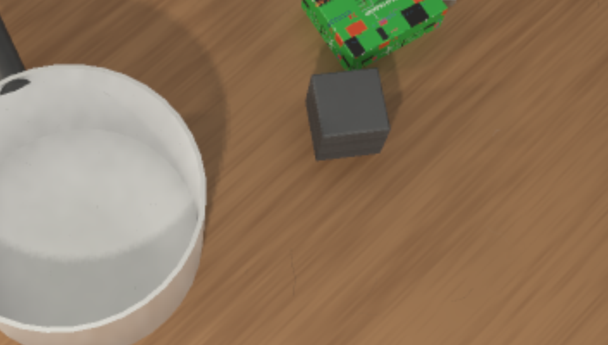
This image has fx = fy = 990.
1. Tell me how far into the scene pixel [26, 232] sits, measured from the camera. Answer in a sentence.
The depth of pixel [26, 232] is 67.2 cm.
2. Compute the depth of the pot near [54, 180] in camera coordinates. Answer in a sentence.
The distance between the lens and the pot near [54, 180] is 68.7 cm.
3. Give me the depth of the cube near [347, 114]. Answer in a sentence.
The cube near [347, 114] sits 67.7 cm from the camera.
